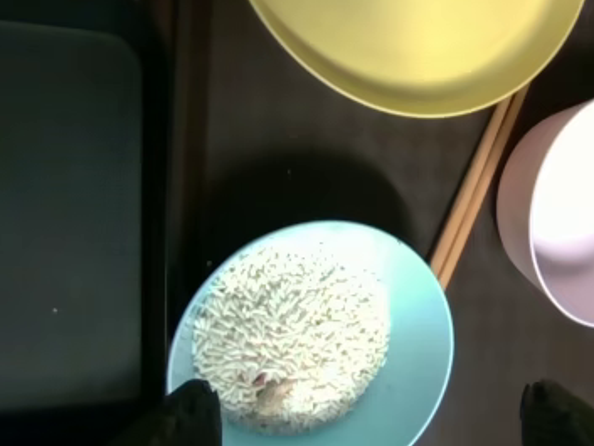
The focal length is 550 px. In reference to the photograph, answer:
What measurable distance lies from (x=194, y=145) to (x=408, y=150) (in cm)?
10.2

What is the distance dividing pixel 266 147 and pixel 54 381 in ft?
0.442

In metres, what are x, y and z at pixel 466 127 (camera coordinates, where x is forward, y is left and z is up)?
(0.272, -0.088, 0.049)

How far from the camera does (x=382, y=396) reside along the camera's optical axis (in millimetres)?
262

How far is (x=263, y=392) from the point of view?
0.250m

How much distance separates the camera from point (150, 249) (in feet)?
0.803

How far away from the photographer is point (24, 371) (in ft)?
0.798

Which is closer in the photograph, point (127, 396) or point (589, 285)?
point (127, 396)

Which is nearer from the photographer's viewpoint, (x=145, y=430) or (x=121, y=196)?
(x=145, y=430)

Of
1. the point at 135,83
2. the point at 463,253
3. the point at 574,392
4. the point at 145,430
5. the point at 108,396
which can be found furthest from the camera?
the point at 574,392

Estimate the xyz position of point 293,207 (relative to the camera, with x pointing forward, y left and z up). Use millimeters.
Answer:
(258, 1, 7)

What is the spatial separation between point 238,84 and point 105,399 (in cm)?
15.0

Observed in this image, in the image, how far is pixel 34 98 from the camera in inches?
8.89

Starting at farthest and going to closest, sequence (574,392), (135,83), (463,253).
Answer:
(574,392), (463,253), (135,83)

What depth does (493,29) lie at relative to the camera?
0.861 feet

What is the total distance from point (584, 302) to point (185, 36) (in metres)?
0.239

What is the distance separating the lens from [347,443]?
0.255 metres

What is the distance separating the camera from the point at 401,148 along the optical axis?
26.6 cm

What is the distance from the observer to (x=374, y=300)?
10.39 inches

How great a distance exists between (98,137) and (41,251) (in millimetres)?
52

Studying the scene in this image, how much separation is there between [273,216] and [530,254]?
121 mm

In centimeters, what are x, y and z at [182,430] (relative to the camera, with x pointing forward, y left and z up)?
(9.0, 1.8, -3.3)

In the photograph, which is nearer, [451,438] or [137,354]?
[137,354]
